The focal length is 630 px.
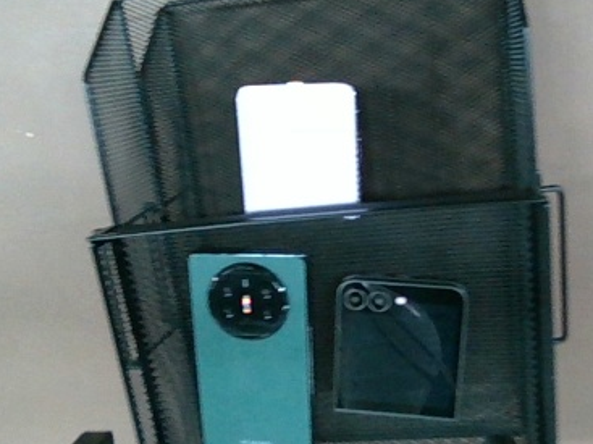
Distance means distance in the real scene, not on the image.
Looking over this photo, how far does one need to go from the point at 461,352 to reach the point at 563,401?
0.665ft

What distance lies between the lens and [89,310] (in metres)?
0.546

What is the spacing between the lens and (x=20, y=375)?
1.890ft

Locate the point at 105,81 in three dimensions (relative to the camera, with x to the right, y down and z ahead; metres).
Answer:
(-0.112, -0.083, 0.378)

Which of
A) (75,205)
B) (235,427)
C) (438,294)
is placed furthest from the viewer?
(75,205)

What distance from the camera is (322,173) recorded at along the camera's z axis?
38.9 cm

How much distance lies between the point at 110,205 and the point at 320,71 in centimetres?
18.2

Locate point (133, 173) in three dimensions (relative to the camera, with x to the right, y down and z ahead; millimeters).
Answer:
(-102, -30, 401)

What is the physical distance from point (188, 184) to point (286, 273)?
6.67 inches

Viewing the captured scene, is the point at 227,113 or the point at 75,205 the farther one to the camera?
the point at 75,205

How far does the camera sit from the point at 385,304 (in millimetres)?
345

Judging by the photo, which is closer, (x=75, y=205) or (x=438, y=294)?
(x=438, y=294)

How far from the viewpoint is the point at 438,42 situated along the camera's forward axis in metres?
0.437

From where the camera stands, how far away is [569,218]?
0.450 metres

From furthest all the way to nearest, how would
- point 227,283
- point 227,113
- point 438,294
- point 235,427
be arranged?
point 227,113 → point 235,427 → point 227,283 → point 438,294

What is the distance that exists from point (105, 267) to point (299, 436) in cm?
15.2

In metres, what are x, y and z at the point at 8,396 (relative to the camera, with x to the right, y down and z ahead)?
(-0.259, 0.158, 0.584)

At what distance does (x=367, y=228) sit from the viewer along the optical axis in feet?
1.187

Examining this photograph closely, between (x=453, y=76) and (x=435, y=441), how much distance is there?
263 millimetres

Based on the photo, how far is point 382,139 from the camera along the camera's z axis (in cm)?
46.2

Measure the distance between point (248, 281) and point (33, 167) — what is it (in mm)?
260

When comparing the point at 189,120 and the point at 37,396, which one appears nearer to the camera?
the point at 189,120

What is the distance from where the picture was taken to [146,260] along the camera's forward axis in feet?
1.326
